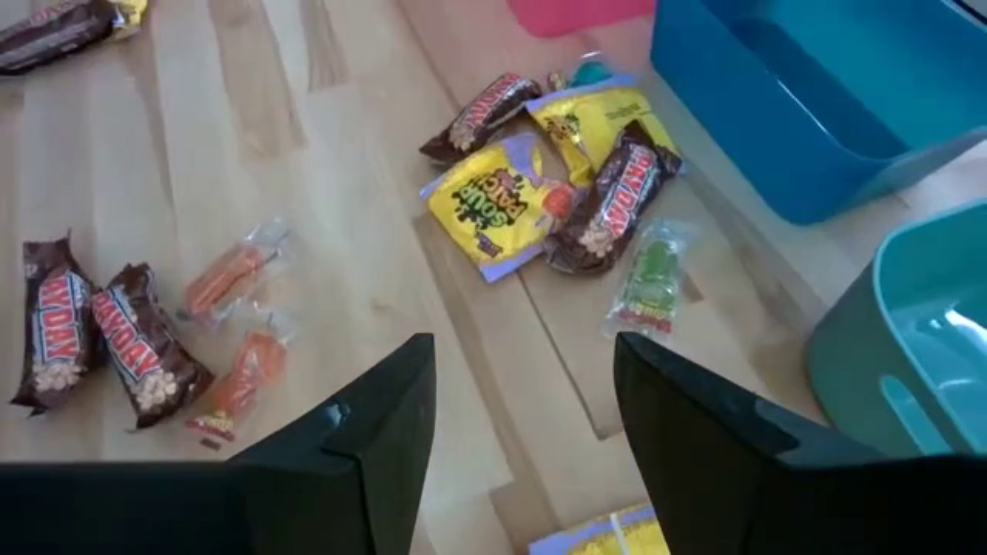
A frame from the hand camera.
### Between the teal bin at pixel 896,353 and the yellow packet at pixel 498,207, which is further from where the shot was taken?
The yellow packet.

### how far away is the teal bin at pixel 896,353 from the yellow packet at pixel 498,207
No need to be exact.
19 cm.

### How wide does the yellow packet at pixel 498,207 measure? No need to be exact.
6 cm.

